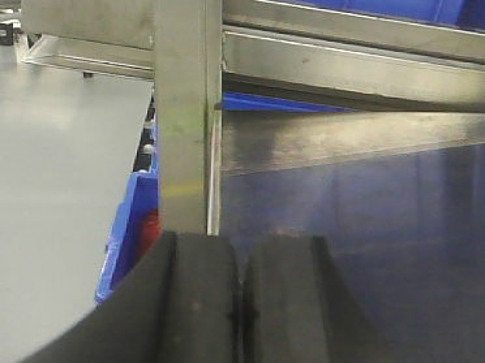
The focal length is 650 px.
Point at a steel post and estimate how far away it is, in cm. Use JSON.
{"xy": [185, 39], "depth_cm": 58.6}
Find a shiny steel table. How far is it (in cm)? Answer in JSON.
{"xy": [450, 273], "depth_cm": 36.0}
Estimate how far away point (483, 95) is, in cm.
63.9
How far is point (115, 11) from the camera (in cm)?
62.1
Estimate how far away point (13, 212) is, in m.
1.870
